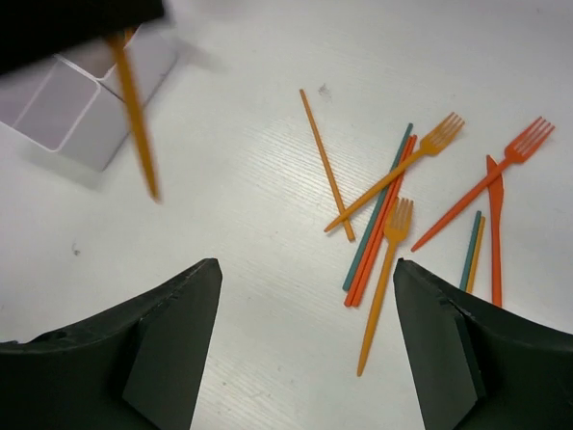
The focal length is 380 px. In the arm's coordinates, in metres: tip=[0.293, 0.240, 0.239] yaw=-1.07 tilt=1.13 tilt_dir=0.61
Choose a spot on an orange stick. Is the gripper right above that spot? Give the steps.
Orange stick: at (353, 297)
Spot straight below the gripper: (359, 297)
Offset right in the image ≈ -0.007 m
Offset up in the image ≈ 0.000 m
Image right, in the arm's axes = (cos(yaw), sin(yaw)) = (cos(-1.07), sin(-1.07)) = (0.480, -0.877)
Image up, in the arm's axes = (-sin(yaw), cos(yaw)) = (0.877, 0.480)
Move = offset right * image right + offset up * image up = -0.007 * (0.480, -0.877) + 0.000 * (0.877, 0.480) = (-0.003, 0.006) m
Goal = tip + move = (0.293, 0.240) + (-0.003, 0.006) = (0.290, 0.246) m
Distance to move = sqrt((-0.003)^2 + 0.006^2) = 0.007 m
Lined up (within 0.02 m)? 0.007 < 0.02, so yes
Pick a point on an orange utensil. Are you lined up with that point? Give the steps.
Orange utensil: at (532, 138)
Spot straight below the gripper: (359, 297)
Offset right in the image ≈ 0.173 m
Offset up in the image ≈ 0.150 m
Image right, in the arm's axes = (cos(yaw), sin(yaw)) = (cos(-1.07), sin(-1.07)) = (0.480, -0.877)
Image up, in the arm's axes = (-sin(yaw), cos(yaw)) = (0.877, 0.480)
Move = offset right * image right + offset up * image up = 0.173 * (0.480, -0.877) + 0.150 * (0.877, 0.480) = (0.215, -0.080) m
Goal = tip + move = (0.293, 0.240) + (0.215, -0.080) = (0.508, 0.160) m
Distance to move = sqrt(0.215^2 + (-0.080)^2) = 0.229 m
Lined up (within 0.02 m)? 0.229 >= 0.02, so no
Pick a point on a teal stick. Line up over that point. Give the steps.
Teal stick: at (409, 128)
Spot straight below the gripper: (359, 297)
Offset right in the image ≈ 0.058 m
Offset up in the image ≈ 0.173 m
Image right, in the arm's axes = (cos(yaw), sin(yaw)) = (cos(-1.07), sin(-1.07)) = (0.480, -0.877)
Image up, in the arm's axes = (-sin(yaw), cos(yaw)) = (0.877, 0.480)
Move = offset right * image right + offset up * image up = 0.058 * (0.480, -0.877) + 0.173 * (0.877, 0.480) = (0.180, 0.032) m
Goal = tip + move = (0.293, 0.240) + (0.180, 0.032) = (0.473, 0.272) m
Distance to move = sqrt(0.180^2 + 0.032^2) = 0.183 m
Lined up before moving (within 0.02 m)? 0.183 >= 0.02, so no
